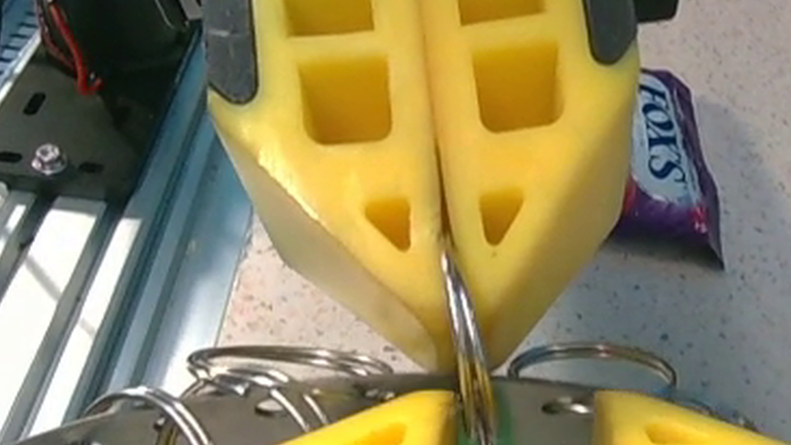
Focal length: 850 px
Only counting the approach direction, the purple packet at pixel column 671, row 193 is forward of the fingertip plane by 29 centimetres.
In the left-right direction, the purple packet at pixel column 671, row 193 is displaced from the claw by 7 centimetres to the right.
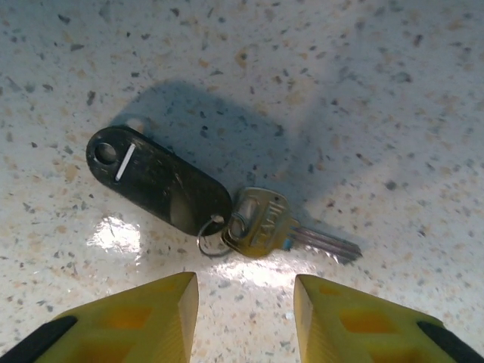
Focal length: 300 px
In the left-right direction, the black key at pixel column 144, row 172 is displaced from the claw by 3 centimetres to the left.
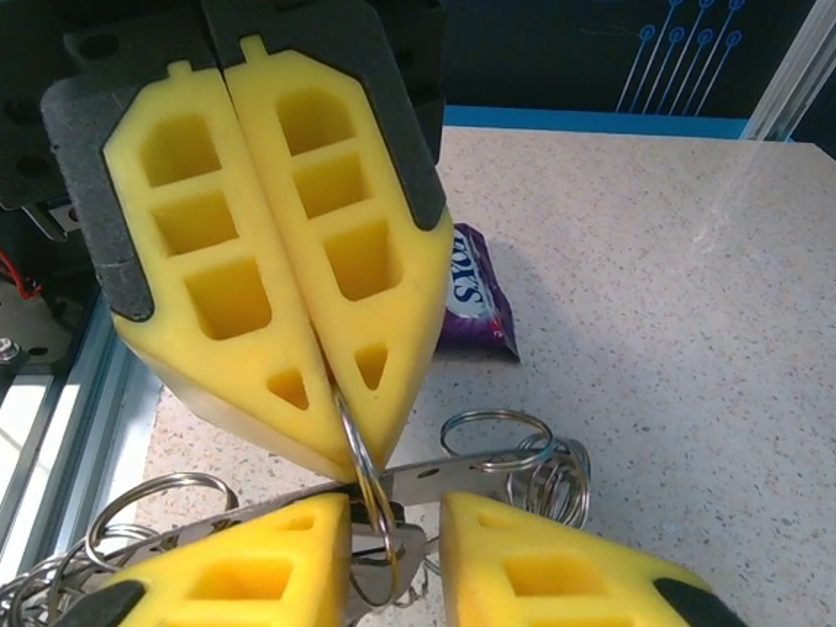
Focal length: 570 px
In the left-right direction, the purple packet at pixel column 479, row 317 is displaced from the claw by 6 centimetres to the right.
